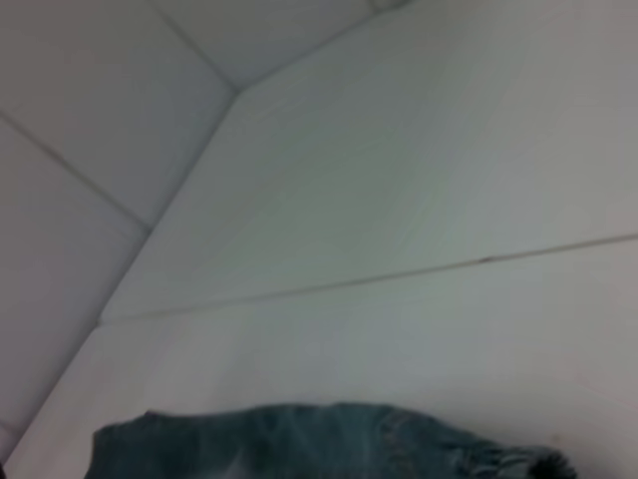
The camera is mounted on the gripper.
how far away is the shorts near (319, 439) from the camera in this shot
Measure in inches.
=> Maybe 17.6 in.
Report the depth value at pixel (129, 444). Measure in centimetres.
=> 61.6 cm.
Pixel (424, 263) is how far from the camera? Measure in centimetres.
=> I'd estimate 52.8 cm.
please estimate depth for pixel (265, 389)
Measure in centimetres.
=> I'd estimate 56.4 cm.
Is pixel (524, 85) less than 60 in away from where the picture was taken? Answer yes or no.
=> Yes.
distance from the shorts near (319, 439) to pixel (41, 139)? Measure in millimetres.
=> Roughly 723 mm.
